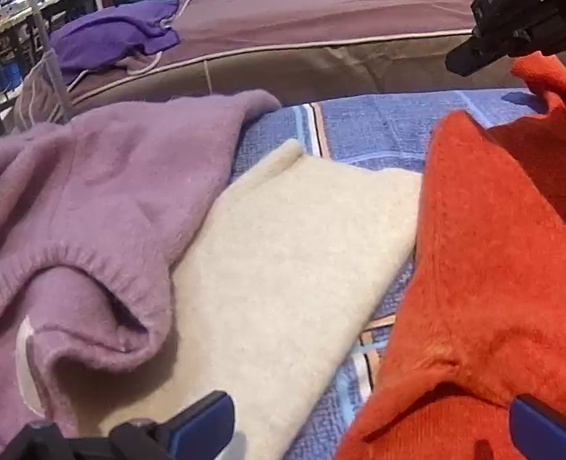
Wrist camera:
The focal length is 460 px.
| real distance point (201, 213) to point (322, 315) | 120 mm. |
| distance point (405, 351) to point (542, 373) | 64 mm. |
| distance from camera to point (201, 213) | 307 mm. |
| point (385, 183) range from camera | 308 mm. |
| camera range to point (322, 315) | 231 mm. |
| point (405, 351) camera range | 192 mm. |
